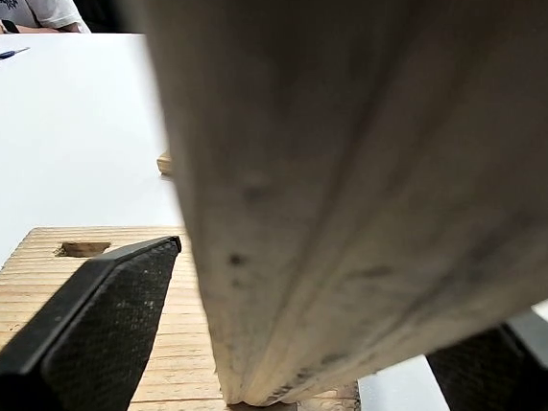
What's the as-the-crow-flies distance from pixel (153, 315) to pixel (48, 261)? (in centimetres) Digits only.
16.1
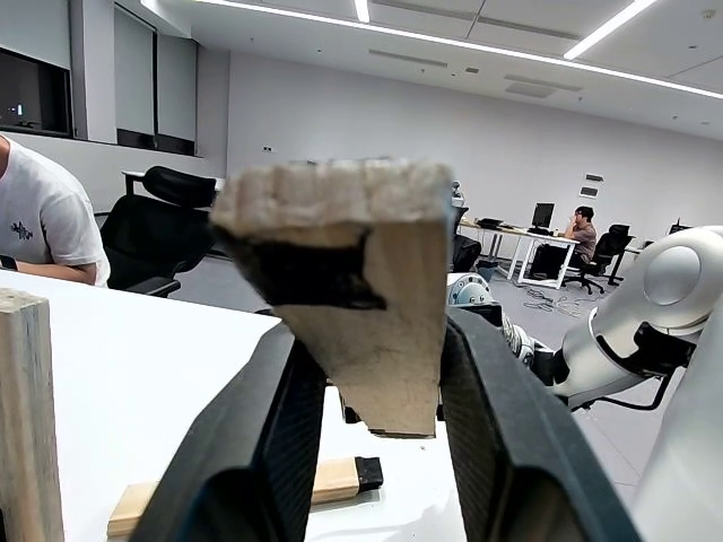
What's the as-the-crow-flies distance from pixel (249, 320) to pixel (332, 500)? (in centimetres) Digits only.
41.8
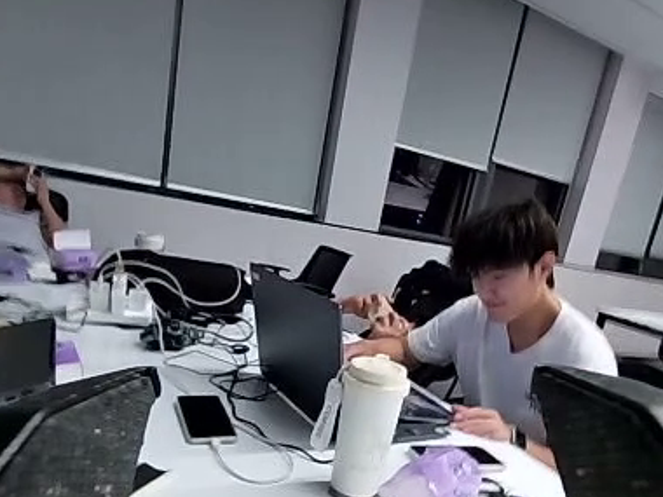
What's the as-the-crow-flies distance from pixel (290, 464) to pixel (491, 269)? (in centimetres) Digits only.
52.9
